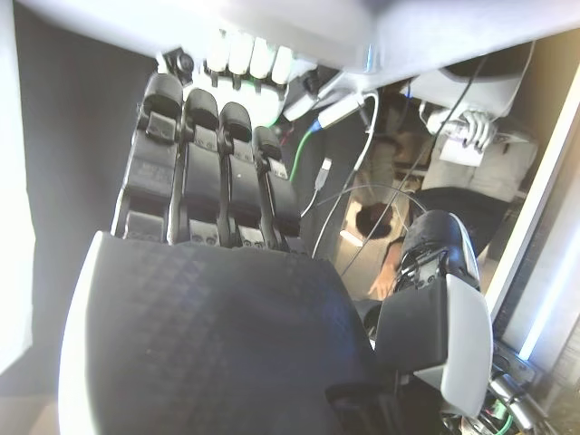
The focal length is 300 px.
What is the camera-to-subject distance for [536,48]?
81.4 centimetres

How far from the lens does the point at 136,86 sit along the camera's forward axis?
72.1 centimetres

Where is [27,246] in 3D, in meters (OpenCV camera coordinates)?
(-0.508, 0.014, 0.547)

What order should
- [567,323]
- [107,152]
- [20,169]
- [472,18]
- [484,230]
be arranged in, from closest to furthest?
[472,18]
[567,323]
[20,169]
[107,152]
[484,230]

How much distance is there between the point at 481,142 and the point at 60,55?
3.623 feet

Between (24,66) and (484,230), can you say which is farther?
(484,230)

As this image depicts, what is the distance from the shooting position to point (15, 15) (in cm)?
51.6

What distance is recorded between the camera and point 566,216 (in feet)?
1.268

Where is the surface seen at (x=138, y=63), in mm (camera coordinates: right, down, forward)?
(-384, -418, 705)

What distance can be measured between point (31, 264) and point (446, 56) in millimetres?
759

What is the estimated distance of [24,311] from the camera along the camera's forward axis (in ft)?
1.856

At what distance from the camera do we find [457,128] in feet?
3.135

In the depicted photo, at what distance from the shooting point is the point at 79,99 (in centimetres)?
66.2

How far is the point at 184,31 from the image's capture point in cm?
49.3

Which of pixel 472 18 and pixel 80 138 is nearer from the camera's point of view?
pixel 472 18

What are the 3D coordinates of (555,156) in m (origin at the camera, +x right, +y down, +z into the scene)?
(0.369, -0.119, 0.422)

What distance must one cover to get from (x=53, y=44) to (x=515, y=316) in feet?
3.235

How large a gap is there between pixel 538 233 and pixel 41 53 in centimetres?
93.5

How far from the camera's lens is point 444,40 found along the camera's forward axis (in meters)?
0.299

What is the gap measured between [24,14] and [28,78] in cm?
11.8

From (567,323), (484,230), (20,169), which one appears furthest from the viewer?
(484,230)

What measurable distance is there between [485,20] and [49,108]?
0.769 metres

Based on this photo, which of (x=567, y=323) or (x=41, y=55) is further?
(x=41, y=55)
